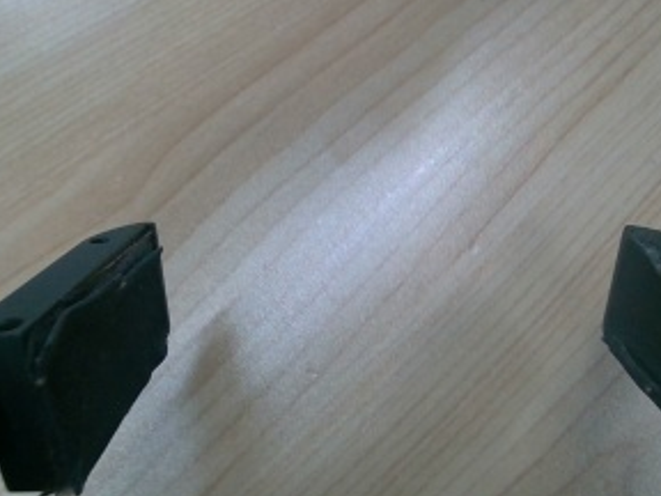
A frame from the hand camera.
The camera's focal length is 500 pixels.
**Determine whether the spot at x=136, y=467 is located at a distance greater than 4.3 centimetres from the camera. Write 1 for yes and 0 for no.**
1

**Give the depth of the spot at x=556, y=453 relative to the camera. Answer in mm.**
102 millimetres

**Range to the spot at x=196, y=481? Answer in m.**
0.104 metres

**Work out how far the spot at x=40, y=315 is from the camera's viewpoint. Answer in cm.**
6.6 centimetres

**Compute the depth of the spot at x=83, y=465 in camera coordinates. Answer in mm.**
72 millimetres

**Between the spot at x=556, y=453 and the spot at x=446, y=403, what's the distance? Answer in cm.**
2.5 centimetres

